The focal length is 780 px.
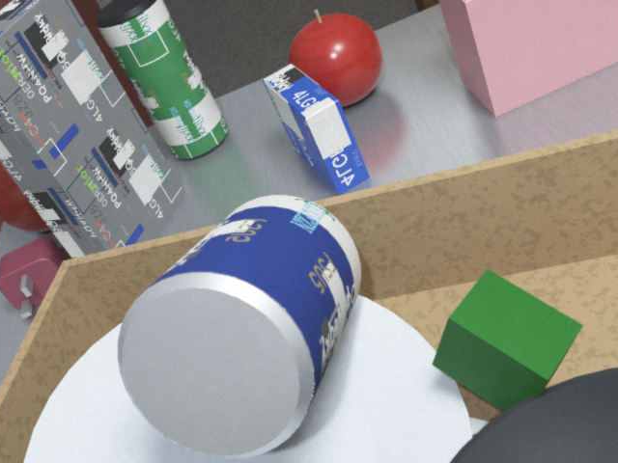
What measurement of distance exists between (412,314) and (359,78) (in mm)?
232

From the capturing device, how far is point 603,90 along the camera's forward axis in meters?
0.517

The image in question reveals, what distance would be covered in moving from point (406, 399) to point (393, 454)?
0.026 m

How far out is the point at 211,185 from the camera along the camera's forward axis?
0.611 metres

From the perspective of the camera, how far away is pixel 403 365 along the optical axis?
361 mm

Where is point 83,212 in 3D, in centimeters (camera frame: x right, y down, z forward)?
(-15.0, -1.2, 51.9)

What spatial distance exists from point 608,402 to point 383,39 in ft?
1.527

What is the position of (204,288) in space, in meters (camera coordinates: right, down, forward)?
(-0.036, 0.020, 0.266)

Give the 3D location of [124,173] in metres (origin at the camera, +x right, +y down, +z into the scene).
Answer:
(-0.131, -0.041, 0.555)

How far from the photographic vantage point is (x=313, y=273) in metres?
0.302

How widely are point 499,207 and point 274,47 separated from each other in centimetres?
236.8

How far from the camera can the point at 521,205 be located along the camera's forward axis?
1.273ft

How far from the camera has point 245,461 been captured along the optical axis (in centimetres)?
34.2

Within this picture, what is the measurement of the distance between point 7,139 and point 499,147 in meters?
0.314

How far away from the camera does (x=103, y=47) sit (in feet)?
5.843

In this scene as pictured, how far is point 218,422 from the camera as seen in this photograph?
28.1cm

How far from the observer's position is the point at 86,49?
52.8 cm
